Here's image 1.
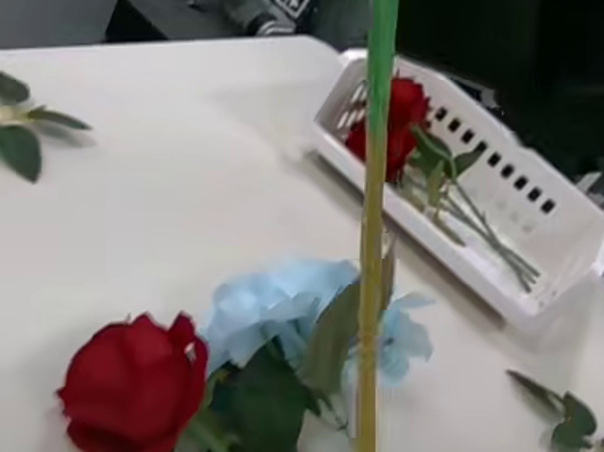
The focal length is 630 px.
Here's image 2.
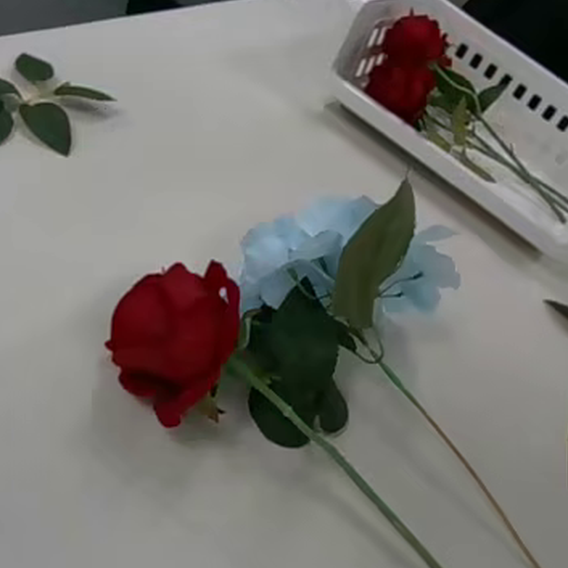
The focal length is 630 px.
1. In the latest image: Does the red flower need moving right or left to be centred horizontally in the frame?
Left.
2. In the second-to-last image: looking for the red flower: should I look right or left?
Right.
